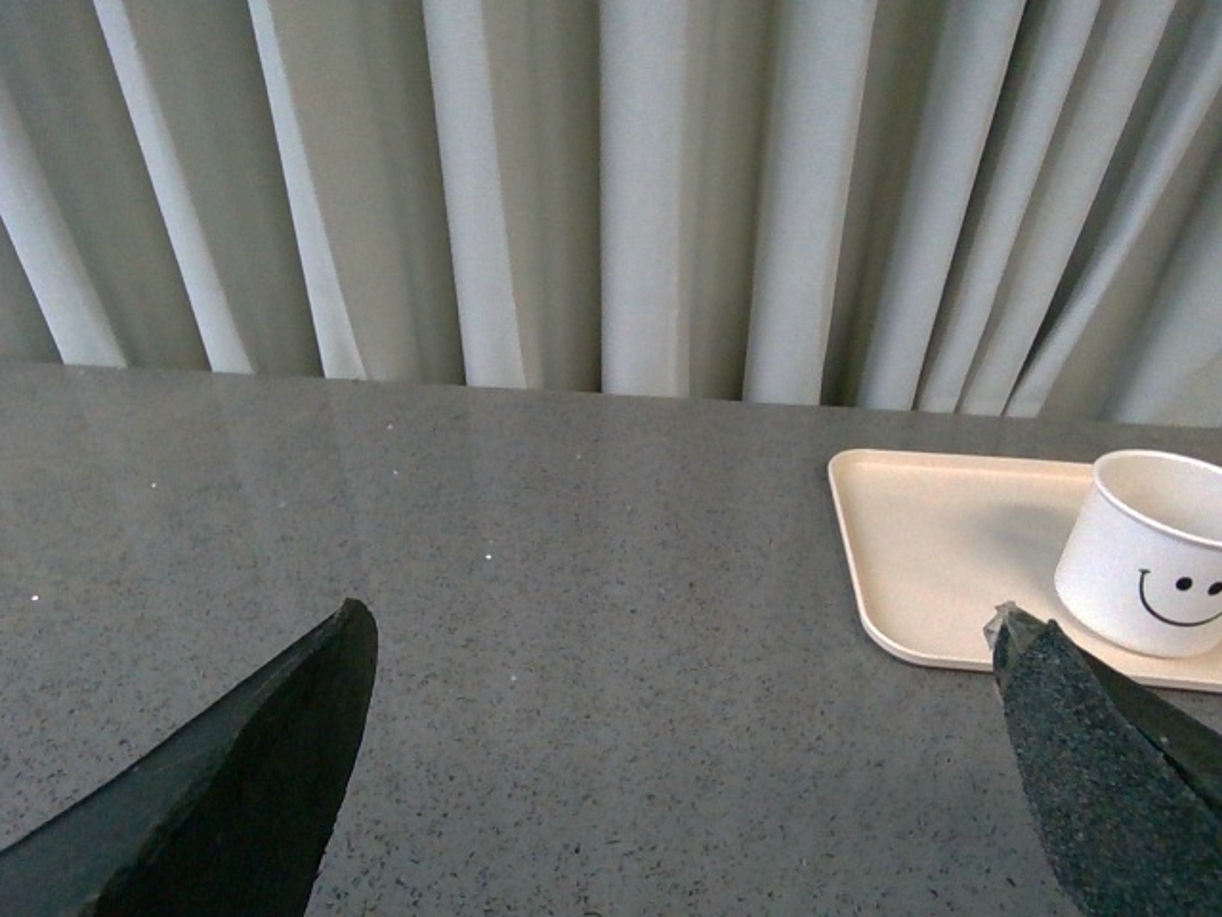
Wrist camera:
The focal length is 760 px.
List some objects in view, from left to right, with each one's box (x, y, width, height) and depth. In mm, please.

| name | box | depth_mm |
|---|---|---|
| beige plastic tray | [829, 449, 393, 244] | 513 |
| white smiley face mug | [1054, 451, 168, 206] | 391 |

